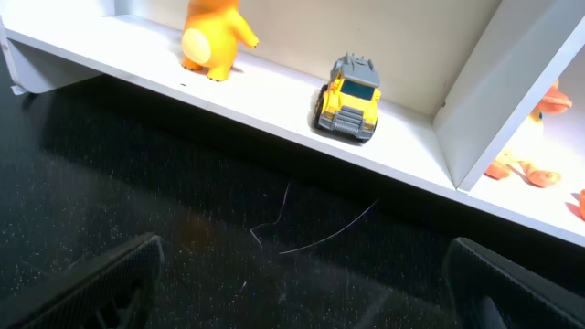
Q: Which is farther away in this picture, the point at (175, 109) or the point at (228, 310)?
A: the point at (175, 109)
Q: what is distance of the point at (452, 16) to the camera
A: about 37.8 cm
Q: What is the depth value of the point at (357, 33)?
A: about 41.8 cm
